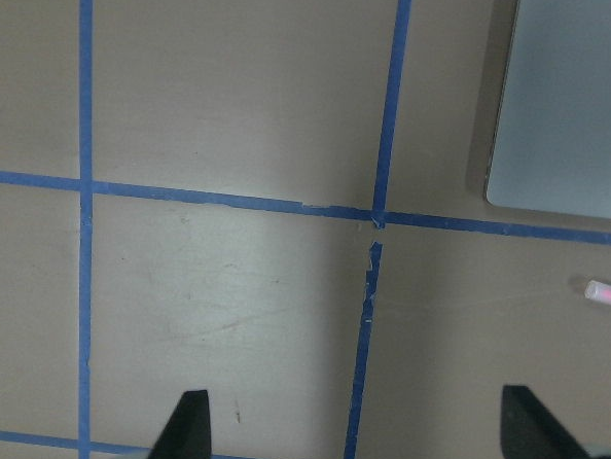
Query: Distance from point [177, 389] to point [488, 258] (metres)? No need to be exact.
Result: Approximately 0.29 metres
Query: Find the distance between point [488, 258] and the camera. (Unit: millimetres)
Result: Approximately 395 millimetres
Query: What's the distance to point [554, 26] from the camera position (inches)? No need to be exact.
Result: Approximately 14 inches
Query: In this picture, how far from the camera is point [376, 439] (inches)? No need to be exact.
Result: Approximately 17 inches
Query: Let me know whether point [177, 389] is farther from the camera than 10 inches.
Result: Yes
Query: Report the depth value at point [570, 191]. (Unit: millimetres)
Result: Approximately 373 millimetres
